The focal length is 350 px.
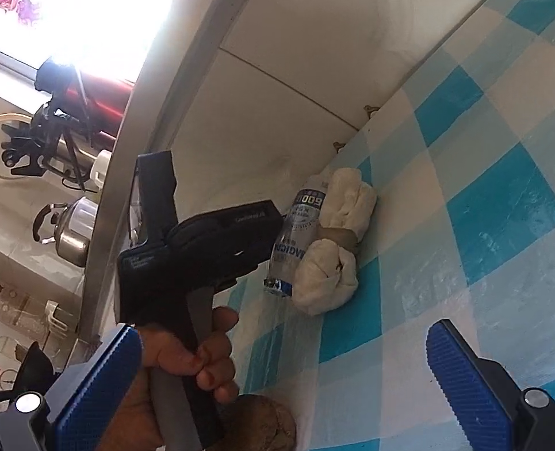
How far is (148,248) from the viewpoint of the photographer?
0.667 feet

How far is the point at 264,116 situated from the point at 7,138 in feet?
3.802

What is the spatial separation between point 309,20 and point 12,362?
4.908 feet

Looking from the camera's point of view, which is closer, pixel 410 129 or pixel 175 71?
pixel 410 129

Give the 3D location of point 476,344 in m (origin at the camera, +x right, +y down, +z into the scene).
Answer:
(0.081, 0.049, 0.122)

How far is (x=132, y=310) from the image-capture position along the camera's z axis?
7.79 inches

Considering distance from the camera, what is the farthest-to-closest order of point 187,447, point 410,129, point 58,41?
point 58,41 > point 410,129 > point 187,447

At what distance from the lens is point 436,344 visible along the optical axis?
0.328ft

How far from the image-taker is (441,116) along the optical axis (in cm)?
22.1

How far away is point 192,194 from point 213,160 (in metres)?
0.064

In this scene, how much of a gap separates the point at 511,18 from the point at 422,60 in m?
0.112

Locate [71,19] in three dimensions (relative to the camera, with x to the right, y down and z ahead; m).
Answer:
(-0.678, -0.670, 0.871)

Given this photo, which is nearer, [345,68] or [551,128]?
[551,128]

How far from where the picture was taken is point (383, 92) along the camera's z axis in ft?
1.050

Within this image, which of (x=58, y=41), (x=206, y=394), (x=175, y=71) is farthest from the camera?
(x=58, y=41)

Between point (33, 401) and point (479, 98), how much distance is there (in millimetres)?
258

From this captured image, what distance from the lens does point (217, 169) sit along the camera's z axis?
1.341ft

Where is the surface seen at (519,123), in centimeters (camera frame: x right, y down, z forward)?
(12.7, -5.4, 14.9)

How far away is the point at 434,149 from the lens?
21.5 cm

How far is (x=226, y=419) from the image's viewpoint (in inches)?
9.14

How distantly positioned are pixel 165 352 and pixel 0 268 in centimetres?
139.5

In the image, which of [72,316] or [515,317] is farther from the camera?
[72,316]

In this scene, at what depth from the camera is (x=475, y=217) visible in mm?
156
